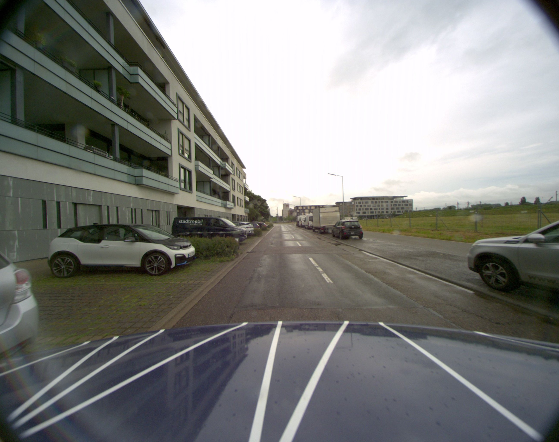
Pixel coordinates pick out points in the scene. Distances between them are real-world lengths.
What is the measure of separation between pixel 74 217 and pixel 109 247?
660 centimetres

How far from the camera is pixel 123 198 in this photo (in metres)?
12.6

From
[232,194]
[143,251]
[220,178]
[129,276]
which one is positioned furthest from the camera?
[232,194]

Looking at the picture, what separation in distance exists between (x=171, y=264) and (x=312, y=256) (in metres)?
5.67

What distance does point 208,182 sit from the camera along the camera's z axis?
29.6 m

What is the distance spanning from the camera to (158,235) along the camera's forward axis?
7.14 m

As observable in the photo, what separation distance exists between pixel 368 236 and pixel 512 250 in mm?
12705

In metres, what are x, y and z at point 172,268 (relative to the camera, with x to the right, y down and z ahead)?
(-3.21, 1.36, 5.85)

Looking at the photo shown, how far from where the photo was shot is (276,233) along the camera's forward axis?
84.6ft

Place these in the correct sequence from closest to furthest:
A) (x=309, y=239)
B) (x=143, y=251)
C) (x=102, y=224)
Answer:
(x=143, y=251) → (x=102, y=224) → (x=309, y=239)

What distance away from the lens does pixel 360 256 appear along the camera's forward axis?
8.92 m

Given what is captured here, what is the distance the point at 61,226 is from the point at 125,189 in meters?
4.50

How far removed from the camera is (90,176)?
10.4 meters

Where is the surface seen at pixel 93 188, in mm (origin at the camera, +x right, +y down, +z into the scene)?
(-10047, -1886, 10568)

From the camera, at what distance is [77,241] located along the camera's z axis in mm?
5830

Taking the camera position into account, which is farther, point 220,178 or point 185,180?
point 220,178

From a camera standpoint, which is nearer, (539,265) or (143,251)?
(539,265)

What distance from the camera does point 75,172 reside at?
9.64 m

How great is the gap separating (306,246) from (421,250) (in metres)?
5.76

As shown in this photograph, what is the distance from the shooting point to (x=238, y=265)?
7.91 m

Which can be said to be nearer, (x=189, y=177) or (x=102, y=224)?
(x=102, y=224)

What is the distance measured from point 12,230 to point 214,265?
7582 mm

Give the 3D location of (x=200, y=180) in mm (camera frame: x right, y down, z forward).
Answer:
(-11671, -6209, 28408)
